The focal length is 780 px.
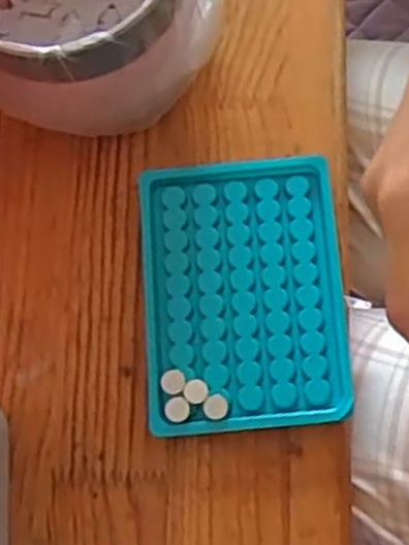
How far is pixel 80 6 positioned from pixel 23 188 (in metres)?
0.10

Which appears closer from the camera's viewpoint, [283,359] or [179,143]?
[283,359]

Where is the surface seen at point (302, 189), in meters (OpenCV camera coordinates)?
(0.050, -0.042, 0.390)

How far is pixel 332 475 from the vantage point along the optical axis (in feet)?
1.18

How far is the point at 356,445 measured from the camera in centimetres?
37.7

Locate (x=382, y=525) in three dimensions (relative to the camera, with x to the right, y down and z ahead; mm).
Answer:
(87, 123, 370)

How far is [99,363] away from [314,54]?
0.651ft

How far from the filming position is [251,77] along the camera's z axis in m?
0.42

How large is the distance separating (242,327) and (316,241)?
0.06m

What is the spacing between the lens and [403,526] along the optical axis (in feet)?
1.20

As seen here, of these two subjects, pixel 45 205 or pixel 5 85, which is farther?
pixel 45 205

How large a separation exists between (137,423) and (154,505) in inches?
1.53

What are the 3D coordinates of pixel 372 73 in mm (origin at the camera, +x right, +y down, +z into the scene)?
(98, -115, 446)

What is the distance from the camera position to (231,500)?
1.185ft

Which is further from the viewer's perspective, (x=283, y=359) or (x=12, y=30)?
(x=12, y=30)

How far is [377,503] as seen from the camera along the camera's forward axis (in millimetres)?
369

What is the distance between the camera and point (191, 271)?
0.39 metres

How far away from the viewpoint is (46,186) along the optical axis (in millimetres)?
420

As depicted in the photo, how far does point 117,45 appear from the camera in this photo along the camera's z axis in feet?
1.14

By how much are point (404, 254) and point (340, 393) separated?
0.445 feet

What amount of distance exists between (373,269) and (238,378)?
0.12 meters
